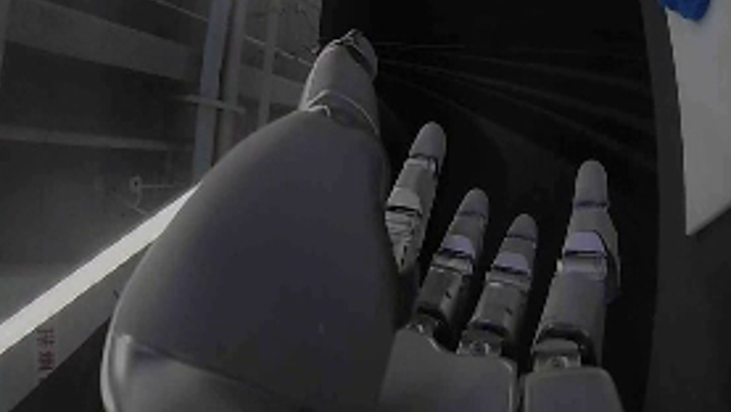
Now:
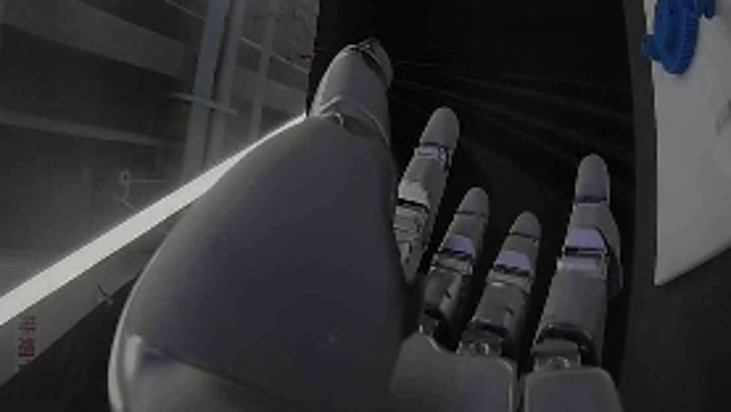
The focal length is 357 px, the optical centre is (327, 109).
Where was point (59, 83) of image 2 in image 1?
[65, 95]
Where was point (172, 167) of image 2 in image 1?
[183, 170]
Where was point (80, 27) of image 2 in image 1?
[83, 37]
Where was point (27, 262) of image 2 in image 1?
[42, 276]
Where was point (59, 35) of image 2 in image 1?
[63, 47]
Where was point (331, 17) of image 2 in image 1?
[332, 9]
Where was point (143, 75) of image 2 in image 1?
[149, 80]
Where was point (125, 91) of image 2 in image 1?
[131, 97]
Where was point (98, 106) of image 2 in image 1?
[106, 115]
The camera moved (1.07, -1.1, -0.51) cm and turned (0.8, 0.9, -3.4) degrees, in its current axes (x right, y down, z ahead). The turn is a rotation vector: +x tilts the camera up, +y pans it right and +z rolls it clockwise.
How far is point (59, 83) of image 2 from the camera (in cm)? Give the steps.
Match in image 1: (65, 95)
Lens distortion: too large to triangulate
Depth ≈ 168.5 cm
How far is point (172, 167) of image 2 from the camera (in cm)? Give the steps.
Match in image 1: (183, 170)
Lens distortion: too large to triangulate
Depth ≈ 225.4 cm
